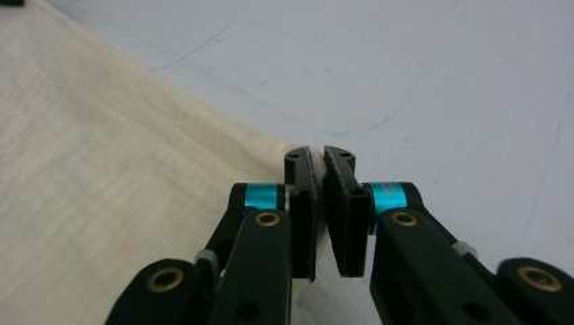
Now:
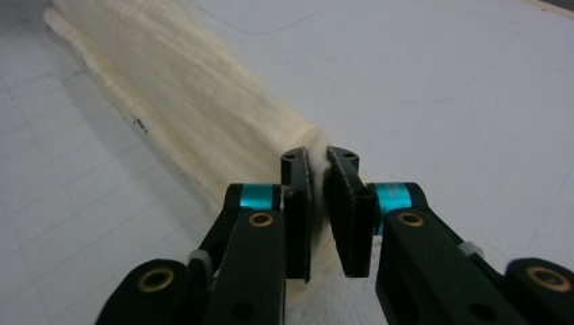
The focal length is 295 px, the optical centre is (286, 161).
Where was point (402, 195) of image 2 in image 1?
on the gripper
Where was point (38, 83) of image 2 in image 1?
out of view
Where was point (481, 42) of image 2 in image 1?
[422, 35]
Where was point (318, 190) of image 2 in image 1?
moved
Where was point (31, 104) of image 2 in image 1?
out of view
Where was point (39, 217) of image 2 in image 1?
out of view
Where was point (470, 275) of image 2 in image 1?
on the gripper
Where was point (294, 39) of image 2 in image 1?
[199, 69]
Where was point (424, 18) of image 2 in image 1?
[355, 13]
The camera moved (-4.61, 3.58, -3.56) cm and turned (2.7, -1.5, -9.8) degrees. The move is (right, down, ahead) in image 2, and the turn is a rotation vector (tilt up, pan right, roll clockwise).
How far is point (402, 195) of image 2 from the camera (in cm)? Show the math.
In image 1: it moves with the camera, so can't triangulate
Depth ~ 7.9 cm
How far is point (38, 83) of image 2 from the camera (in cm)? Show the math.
In image 1: out of view, so can't triangulate
Depth ~ 19.1 cm
